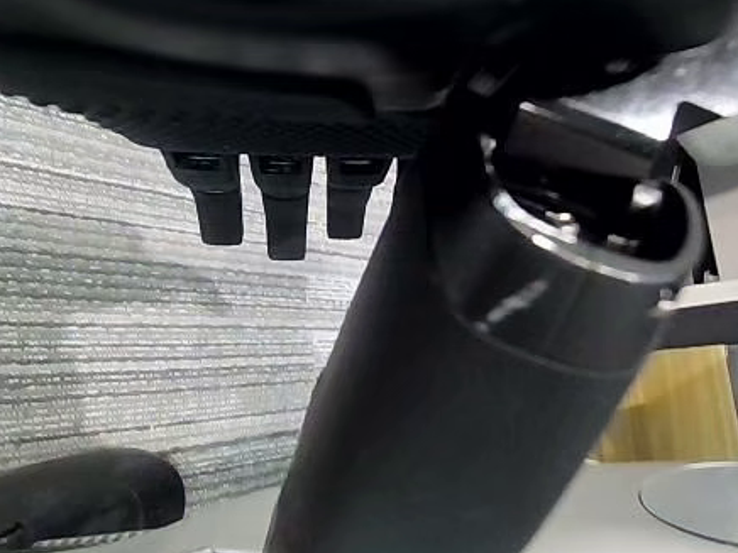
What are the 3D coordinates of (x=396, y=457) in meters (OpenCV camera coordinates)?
(0.004, 0.024, 0.069)

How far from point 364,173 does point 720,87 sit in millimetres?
70

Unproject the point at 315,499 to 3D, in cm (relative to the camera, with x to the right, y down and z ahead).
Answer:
(-0.8, 3.5, 8.2)

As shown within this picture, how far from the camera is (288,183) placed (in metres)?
0.135

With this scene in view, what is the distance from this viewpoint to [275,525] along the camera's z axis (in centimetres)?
9.5

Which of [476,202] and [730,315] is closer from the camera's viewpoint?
[476,202]

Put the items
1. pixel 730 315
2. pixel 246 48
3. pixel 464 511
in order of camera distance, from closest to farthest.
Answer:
pixel 246 48, pixel 464 511, pixel 730 315

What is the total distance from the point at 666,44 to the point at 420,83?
0.086 feet

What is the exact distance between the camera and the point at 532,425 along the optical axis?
2.46 inches

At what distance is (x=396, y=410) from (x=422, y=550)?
2.5cm

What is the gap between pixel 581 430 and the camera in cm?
6.4

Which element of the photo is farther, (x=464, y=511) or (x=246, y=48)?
(x=464, y=511)

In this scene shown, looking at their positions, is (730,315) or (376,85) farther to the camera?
(730,315)

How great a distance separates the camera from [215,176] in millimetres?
128

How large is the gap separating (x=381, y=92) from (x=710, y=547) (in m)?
0.189

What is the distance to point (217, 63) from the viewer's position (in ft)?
0.166

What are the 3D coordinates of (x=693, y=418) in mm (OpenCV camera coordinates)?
(220, 96, 367)

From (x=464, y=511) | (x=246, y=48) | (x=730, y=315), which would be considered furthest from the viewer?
(x=730, y=315)

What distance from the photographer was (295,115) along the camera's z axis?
2.49 inches

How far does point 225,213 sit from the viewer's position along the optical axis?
17.4cm

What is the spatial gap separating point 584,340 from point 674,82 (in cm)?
3.1

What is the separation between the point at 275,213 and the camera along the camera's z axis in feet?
0.551

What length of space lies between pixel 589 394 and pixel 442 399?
0.054 feet
